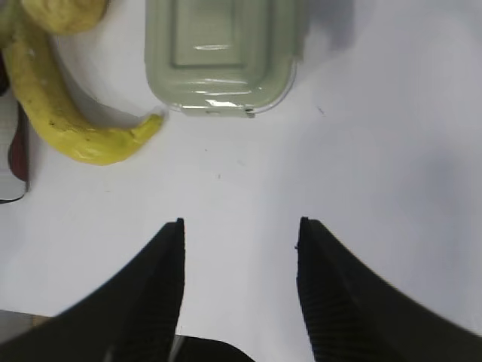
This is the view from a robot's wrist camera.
Work out how far left or right the lunch box at pixel (x=220, y=53) is from the claw. Answer: Looks like 0.9 centimeters left.
How far past the fingertips, in the pointing direction, is the lunch box at pixel (x=220, y=53)? Answer: 13.5 centimeters along the approach axis.
